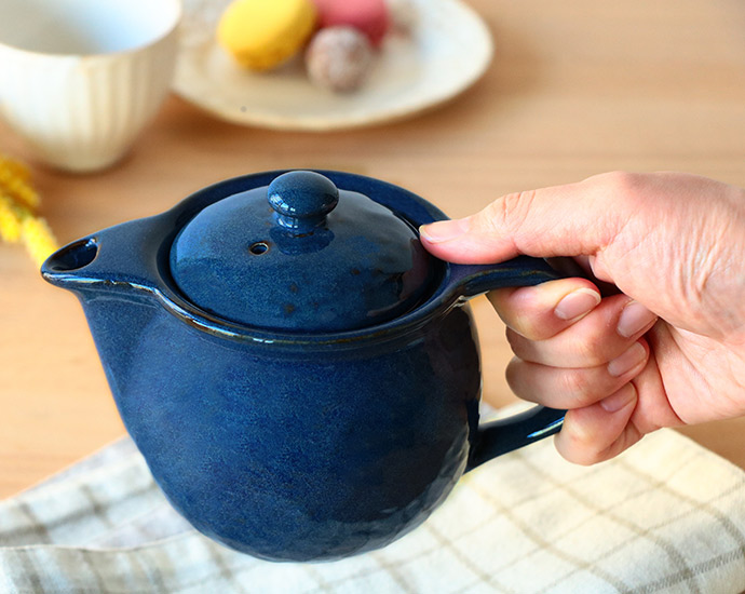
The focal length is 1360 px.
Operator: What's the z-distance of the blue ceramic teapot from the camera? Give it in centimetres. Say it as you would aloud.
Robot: Thirty-seven centimetres
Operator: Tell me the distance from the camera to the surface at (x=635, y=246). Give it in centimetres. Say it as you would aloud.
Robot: Forty-two centimetres
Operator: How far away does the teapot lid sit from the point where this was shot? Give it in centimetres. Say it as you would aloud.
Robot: Thirty-eight centimetres
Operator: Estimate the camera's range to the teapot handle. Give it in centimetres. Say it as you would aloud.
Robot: Forty-four centimetres
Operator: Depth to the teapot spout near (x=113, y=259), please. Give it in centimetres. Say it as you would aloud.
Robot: Thirty-nine centimetres
